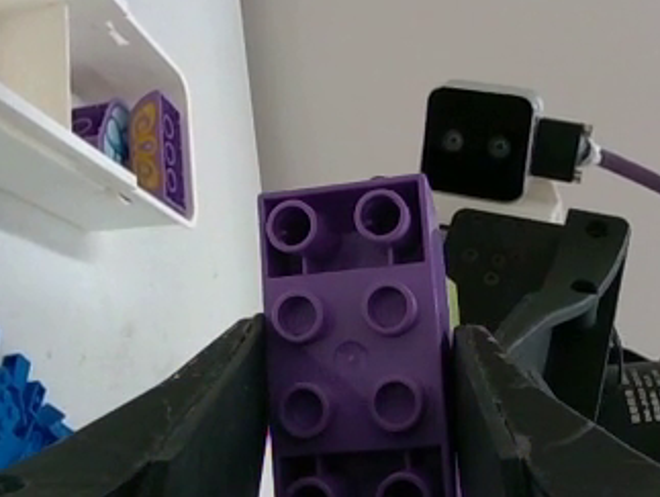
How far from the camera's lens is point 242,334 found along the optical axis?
135 mm

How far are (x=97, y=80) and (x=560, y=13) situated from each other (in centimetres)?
57.1

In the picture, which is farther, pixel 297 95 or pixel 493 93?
pixel 297 95

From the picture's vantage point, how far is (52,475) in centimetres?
7.9

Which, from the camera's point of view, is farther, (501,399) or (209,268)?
(209,268)

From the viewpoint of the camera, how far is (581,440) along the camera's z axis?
87 millimetres

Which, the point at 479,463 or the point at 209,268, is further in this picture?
the point at 209,268

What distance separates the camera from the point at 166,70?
1.543ft

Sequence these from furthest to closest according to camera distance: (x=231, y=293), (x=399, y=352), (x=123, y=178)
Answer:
(x=231, y=293), (x=123, y=178), (x=399, y=352)

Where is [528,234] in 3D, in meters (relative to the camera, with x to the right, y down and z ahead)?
(0.069, -0.005, 0.271)

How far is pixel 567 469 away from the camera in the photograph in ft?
0.256

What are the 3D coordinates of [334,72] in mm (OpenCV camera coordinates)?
(6, -197, 903)

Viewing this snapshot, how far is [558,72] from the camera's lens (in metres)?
0.850

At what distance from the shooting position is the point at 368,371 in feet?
0.449

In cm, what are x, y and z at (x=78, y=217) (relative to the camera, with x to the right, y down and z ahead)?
(-13.2, -1.6, 43.6)

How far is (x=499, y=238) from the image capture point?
0.273m

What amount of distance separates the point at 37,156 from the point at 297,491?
0.819 feet

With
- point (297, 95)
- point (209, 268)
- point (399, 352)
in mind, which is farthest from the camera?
point (297, 95)

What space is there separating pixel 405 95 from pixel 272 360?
0.770m

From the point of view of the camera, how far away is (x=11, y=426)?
0.340m

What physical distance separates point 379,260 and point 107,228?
1.101 feet

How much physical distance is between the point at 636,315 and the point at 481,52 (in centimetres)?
33.1

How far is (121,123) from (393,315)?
344 mm
